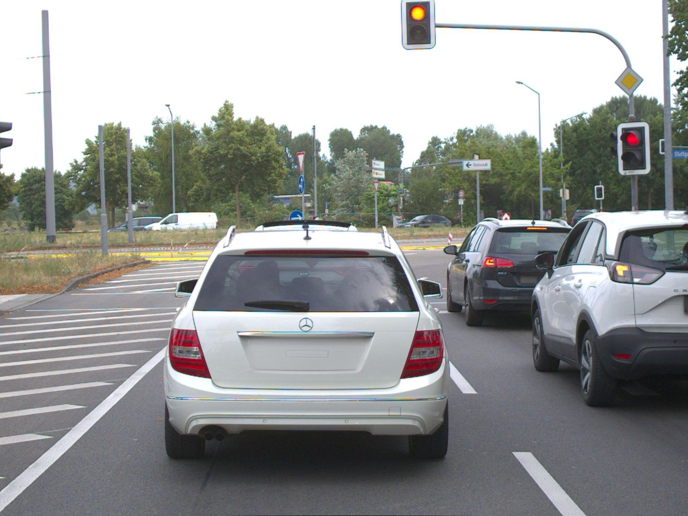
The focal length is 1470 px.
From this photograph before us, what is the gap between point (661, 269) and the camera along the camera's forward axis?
1142 cm

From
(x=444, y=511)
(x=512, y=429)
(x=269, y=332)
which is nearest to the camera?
(x=444, y=511)

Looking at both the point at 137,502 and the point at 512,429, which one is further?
the point at 512,429

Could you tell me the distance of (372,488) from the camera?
333 inches

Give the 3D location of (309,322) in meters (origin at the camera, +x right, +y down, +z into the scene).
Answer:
(-0.19, 0.36, 8.32)

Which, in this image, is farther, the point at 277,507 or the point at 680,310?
the point at 680,310

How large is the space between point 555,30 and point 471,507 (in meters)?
21.2

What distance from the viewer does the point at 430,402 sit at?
8.35 m

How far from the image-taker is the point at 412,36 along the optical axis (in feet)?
91.7

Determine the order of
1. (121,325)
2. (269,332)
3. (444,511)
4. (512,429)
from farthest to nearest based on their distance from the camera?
1. (121,325)
2. (512,429)
3. (269,332)
4. (444,511)

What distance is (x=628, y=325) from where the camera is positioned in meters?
11.4

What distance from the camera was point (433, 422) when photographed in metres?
8.31

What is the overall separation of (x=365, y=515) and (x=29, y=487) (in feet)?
6.76

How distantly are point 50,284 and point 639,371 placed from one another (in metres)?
17.9

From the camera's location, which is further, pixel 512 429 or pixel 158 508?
pixel 512 429

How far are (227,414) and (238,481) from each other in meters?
0.56

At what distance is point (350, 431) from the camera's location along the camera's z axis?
824 centimetres

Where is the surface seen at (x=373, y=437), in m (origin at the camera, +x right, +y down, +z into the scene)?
(0.17, 1.01, 8.36)

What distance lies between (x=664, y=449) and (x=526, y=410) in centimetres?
215

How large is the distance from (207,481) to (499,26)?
68.2 ft

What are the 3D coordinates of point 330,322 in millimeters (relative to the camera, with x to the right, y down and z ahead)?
(-74, 362, 8331)

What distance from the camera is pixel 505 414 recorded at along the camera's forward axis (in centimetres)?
1157

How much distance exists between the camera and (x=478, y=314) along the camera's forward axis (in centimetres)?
2034
